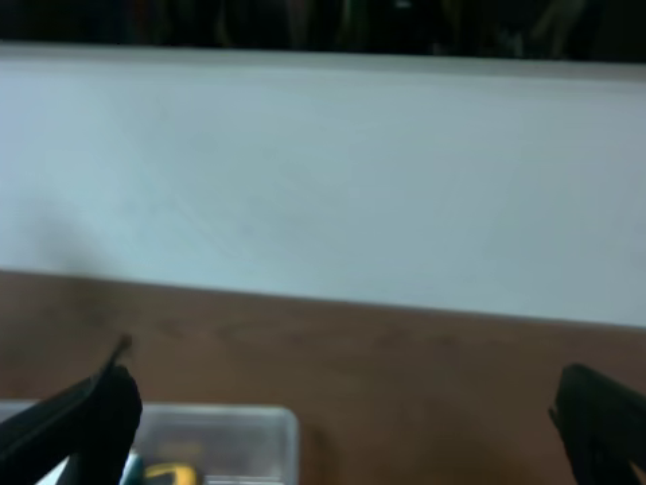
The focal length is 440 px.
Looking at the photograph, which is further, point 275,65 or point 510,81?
point 275,65

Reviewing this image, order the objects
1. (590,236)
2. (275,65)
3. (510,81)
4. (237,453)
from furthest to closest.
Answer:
(590,236) → (275,65) → (510,81) → (237,453)

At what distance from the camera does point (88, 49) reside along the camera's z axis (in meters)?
0.61

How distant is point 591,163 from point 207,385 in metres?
0.58

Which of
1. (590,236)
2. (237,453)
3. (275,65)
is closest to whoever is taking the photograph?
(237,453)

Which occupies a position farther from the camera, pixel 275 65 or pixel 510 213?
pixel 510 213

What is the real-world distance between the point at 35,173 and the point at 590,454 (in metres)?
0.81

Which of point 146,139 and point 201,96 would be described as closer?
point 201,96

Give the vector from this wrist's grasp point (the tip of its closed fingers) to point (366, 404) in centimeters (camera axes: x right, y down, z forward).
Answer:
(5.1, 16.7, 44.5)

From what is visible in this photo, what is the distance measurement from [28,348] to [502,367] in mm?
668

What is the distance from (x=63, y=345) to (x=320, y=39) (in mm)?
559

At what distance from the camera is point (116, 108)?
0.62m

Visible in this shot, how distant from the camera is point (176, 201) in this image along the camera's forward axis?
67.6cm

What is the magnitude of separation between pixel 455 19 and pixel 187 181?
427mm

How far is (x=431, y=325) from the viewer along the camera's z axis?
0.67 m

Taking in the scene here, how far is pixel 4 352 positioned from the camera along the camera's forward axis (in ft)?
2.06

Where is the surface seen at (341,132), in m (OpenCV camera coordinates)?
(0.025, -0.147, 0.586)

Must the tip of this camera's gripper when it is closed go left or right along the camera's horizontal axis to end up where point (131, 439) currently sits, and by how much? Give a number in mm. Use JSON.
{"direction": "left", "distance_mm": 46}

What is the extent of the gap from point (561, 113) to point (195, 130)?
0.49m

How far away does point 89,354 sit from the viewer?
2.045 feet

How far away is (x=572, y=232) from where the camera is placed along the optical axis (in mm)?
605

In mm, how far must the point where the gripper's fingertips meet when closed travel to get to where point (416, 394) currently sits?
500

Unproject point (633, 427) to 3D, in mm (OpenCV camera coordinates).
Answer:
(51, 30, 69)

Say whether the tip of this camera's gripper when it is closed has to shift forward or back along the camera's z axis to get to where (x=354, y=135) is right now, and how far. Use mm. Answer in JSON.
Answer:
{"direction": "forward", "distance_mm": 490}

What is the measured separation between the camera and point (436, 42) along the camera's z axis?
54.5 centimetres

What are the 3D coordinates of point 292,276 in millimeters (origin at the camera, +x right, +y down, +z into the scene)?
(-48, 55, 710)

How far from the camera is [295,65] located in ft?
1.84
